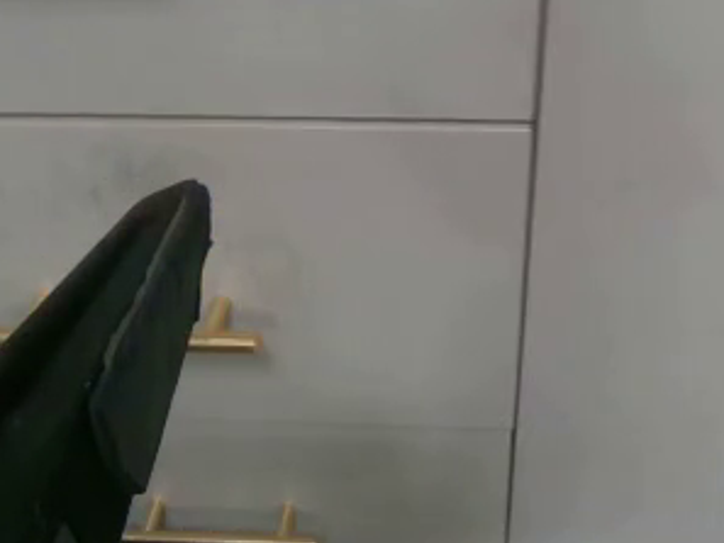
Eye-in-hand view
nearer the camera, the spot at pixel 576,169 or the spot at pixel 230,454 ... The spot at pixel 576,169.
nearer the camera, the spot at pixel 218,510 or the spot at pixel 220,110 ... The spot at pixel 220,110.
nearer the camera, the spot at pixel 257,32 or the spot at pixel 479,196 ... The spot at pixel 257,32.
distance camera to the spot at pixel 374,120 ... 321 mm.
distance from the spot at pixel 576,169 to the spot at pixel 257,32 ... 140 mm.
